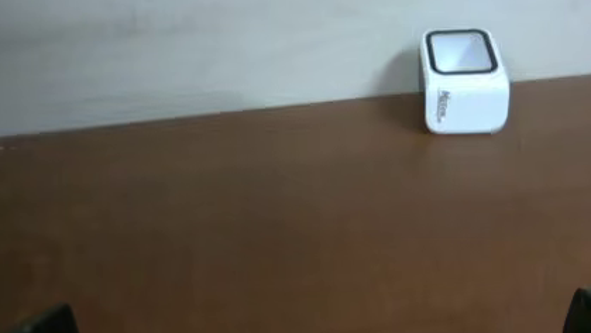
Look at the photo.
Question: Quick one: depth of point (234, 11)? Reply in plain English.
Answer: Relative to the camera, point (234, 11) sits at a depth of 22.0 inches.

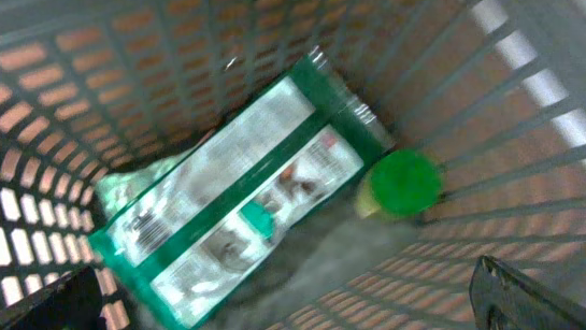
Question: Quick one: depth of point (126, 143)? Reply in plain English.
Answer: Relative to the camera, point (126, 143) sits at a depth of 14.0 inches.

